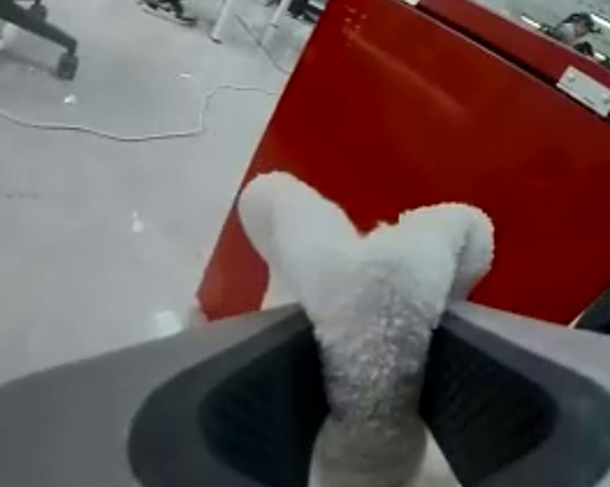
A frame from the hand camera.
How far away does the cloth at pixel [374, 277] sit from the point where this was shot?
About 8.9 centimeters.

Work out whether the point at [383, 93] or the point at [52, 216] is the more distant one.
My answer is the point at [52, 216].

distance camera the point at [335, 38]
Roughly 28.1 centimeters.

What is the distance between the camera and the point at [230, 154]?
Looks like 91.9 centimeters.

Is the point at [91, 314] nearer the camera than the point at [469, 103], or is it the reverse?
The closer one is the point at [469, 103].

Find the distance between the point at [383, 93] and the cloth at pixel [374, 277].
They're about 22.0 centimeters apart.

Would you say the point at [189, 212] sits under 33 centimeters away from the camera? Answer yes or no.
no

